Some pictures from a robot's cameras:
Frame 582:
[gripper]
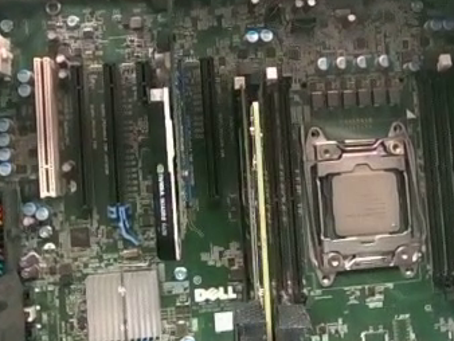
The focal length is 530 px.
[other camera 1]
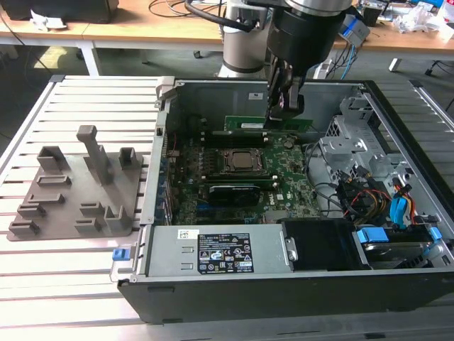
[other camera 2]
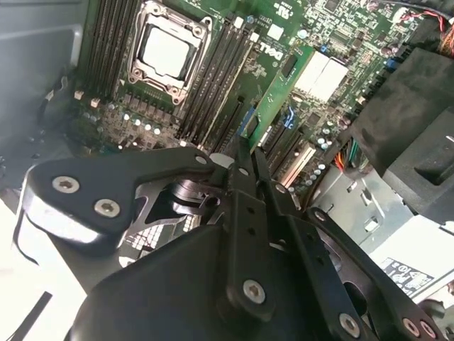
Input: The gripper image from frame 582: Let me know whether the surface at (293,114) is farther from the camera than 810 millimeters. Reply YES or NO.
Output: NO
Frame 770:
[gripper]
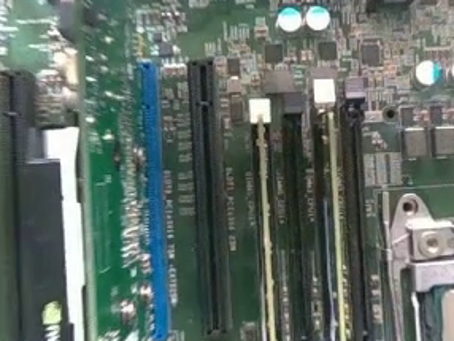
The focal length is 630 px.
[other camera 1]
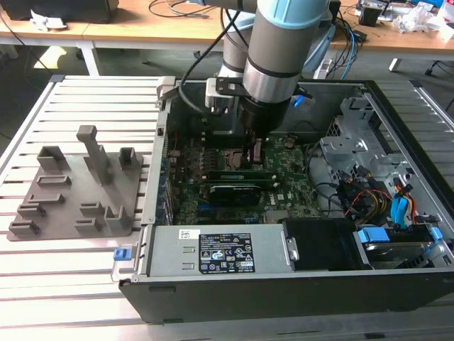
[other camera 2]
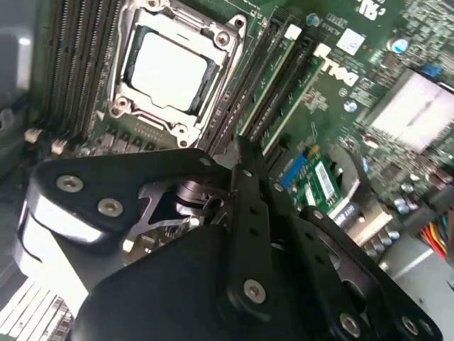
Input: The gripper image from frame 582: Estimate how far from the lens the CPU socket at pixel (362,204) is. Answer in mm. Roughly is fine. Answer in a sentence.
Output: The z-distance from the camera to the CPU socket at pixel (362,204) is 345 millimeters.
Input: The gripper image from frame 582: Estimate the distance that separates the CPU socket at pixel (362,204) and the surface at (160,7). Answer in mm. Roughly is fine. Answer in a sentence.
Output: Measured point to point, the CPU socket at pixel (362,204) and the surface at (160,7) are 178 millimeters apart.
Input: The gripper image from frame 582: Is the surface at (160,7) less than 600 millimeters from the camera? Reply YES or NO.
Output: YES
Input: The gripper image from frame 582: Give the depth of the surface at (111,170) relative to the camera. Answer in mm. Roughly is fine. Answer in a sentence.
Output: Seen from the camera, the surface at (111,170) lies at a depth of 338 millimeters.
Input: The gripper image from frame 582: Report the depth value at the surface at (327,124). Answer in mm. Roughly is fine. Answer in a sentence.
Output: The distance between the lens and the surface at (327,124) is 350 millimeters.
